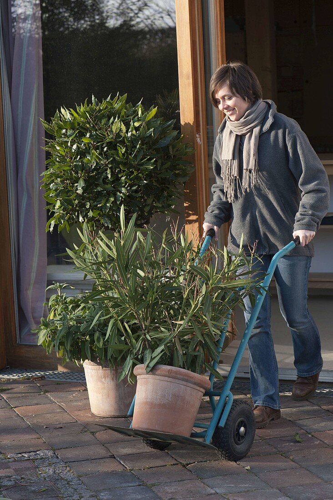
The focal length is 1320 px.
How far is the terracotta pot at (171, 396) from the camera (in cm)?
550.3
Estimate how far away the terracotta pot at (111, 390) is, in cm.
707.1
